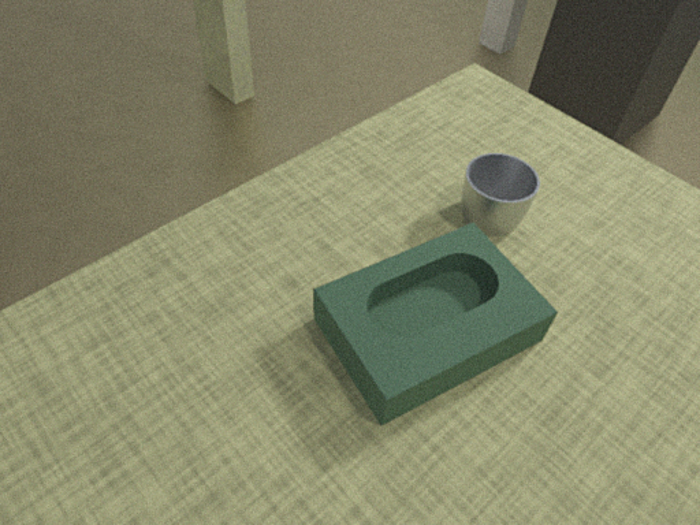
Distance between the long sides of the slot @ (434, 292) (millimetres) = 41mm
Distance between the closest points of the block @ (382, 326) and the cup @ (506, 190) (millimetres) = 19mm
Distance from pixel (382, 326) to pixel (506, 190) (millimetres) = 161mm
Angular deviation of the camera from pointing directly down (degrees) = 40°
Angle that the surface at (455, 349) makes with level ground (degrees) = 0°
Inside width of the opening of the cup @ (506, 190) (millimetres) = 48mm
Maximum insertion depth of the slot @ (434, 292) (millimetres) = 19mm
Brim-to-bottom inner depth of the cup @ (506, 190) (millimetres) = 36mm
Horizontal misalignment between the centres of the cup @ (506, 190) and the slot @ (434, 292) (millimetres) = 112mm
